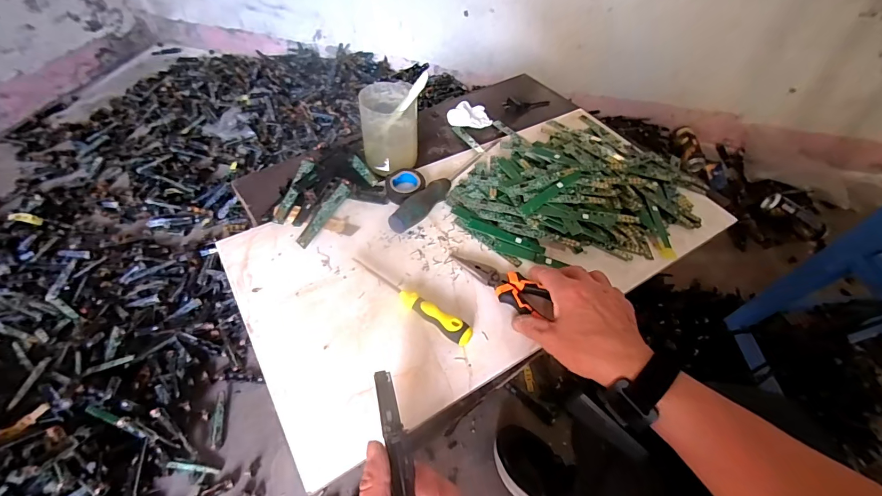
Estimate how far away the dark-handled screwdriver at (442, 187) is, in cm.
53.4
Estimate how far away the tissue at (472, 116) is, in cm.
66.0
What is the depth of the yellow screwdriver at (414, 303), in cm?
42.3
